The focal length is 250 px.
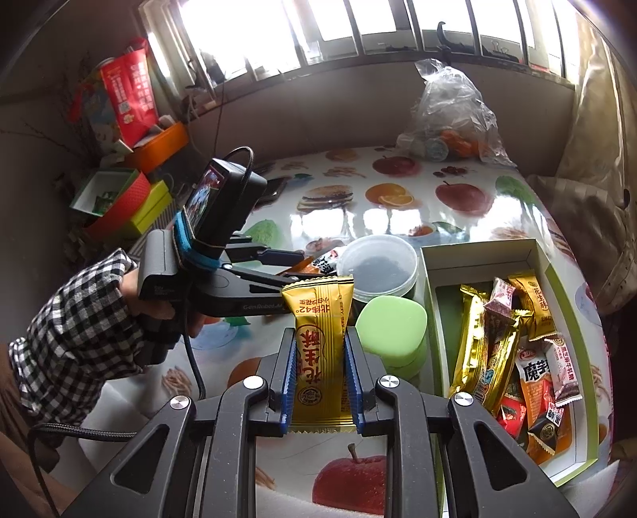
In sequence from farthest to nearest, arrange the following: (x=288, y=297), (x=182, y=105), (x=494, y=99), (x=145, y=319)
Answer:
(x=182, y=105) > (x=494, y=99) > (x=145, y=319) > (x=288, y=297)

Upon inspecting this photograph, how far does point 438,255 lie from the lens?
22.8cm

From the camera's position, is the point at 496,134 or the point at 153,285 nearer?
the point at 153,285

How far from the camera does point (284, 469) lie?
156mm

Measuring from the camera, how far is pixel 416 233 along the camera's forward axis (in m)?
0.291

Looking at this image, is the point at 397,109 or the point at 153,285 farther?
the point at 397,109

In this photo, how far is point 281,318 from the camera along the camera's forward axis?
0.261 m

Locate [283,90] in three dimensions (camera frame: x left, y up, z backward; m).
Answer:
(0.084, 0.443, -0.480)

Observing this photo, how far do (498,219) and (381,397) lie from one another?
322 mm

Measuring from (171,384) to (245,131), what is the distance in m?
0.612

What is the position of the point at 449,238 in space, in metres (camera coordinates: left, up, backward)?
(-0.163, 0.040, -0.270)

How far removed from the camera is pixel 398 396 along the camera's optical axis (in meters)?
0.070

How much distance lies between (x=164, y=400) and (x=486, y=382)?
330mm

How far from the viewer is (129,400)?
0.745ft

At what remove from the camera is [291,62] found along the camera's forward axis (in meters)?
0.433

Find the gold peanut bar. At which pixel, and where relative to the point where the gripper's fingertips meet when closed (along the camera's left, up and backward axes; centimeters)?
(321,351), offset (-0.1, -0.1, 2.0)

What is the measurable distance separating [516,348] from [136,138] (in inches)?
33.78

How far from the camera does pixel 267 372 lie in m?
0.086
